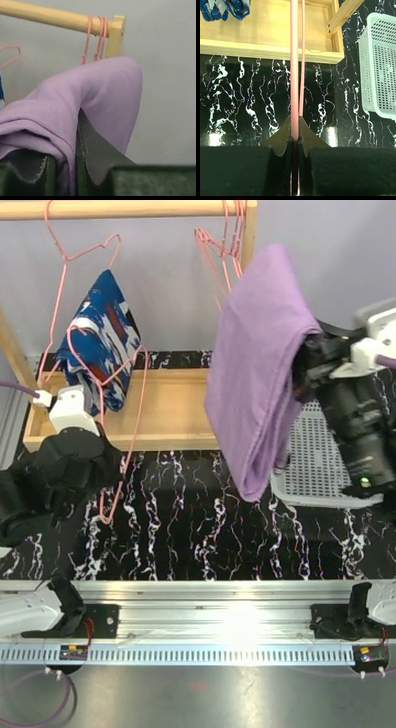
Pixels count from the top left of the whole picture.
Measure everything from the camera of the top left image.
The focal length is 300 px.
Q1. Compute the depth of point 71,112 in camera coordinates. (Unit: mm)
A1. It's 129 mm away.

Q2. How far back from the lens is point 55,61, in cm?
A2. The depth is 79.5 cm.

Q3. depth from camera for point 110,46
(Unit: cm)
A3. Close to 45.7 cm.

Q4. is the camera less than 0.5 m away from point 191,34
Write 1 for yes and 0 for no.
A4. 0

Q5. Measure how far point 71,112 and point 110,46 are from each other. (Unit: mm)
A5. Close to 340 mm.

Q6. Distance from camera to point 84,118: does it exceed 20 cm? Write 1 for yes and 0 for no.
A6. 0

